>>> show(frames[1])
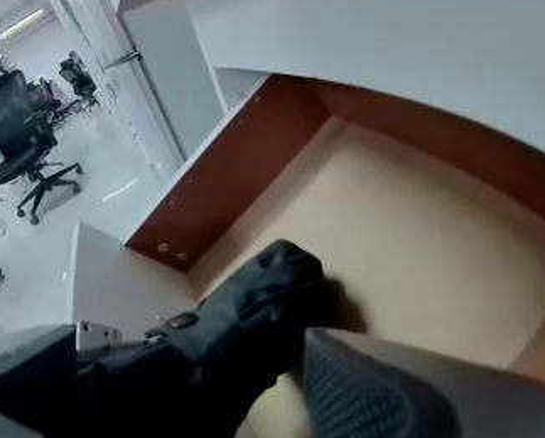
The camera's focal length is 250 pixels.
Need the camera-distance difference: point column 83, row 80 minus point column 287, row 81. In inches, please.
about 103.9 inches

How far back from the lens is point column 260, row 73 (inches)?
about 9.3 inches

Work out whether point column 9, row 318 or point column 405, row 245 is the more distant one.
point column 9, row 318

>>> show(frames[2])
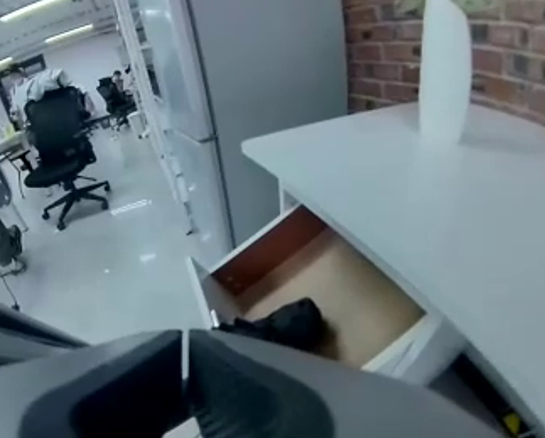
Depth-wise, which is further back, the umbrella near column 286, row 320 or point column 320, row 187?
the umbrella near column 286, row 320

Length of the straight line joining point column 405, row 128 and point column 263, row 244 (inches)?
about 12.7 inches

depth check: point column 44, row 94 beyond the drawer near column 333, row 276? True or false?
true

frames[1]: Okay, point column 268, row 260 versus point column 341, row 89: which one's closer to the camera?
point column 268, row 260

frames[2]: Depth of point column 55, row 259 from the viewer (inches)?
about 47.7 inches

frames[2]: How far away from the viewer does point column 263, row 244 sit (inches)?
about 19.4 inches

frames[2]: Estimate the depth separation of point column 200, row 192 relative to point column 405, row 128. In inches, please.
about 17.1 inches

